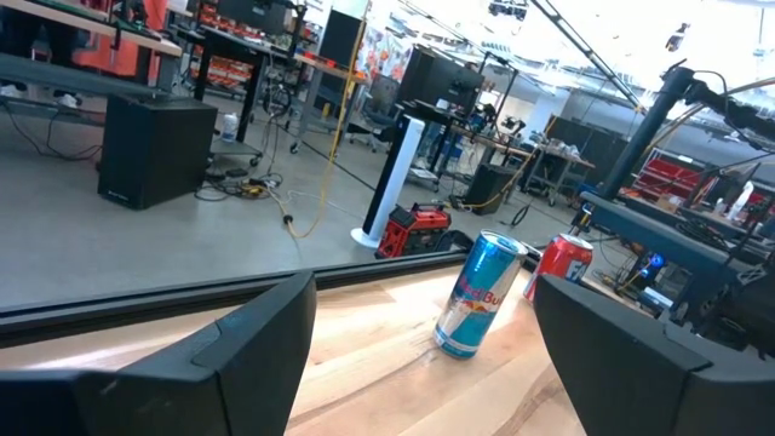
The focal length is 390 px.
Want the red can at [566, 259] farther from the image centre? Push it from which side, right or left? left
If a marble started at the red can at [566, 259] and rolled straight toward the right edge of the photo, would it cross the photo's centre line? no
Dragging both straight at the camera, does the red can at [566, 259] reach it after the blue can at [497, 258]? yes
